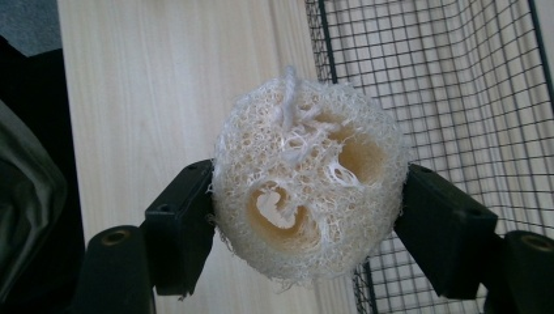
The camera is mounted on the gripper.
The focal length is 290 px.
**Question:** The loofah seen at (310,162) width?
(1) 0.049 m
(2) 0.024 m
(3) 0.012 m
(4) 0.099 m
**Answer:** (1) 0.049 m

